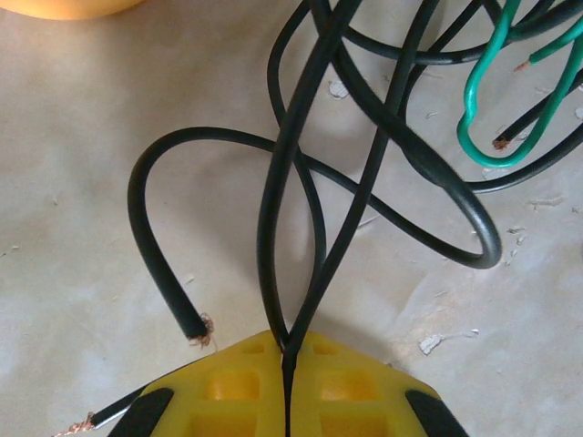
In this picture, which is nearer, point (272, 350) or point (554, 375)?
point (272, 350)

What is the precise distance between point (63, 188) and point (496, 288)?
0.13 m

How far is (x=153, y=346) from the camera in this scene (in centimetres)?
9.9

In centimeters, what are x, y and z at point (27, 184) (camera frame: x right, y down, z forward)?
(-7.3, -1.1, 10.0)

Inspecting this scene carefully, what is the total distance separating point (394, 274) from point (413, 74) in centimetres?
6.2

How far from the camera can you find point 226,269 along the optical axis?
10.2 centimetres

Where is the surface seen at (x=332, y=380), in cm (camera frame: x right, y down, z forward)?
(1.0, 3.2, 7.3)

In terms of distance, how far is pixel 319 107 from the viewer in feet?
0.35

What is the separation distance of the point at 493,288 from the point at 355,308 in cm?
4.3

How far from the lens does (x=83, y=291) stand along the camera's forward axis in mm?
99

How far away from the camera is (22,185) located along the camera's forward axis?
0.10m

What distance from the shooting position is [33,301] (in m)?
0.10

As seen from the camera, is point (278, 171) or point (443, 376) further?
point (443, 376)

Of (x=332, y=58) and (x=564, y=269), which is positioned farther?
(x=564, y=269)

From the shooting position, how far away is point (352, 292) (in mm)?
104

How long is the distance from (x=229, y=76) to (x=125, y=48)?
0.03 m

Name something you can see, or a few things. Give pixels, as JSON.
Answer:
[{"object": "green cable", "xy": [472, 89]}, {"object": "black cable", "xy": [274, 192]}]

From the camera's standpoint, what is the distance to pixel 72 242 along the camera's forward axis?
10.0 centimetres
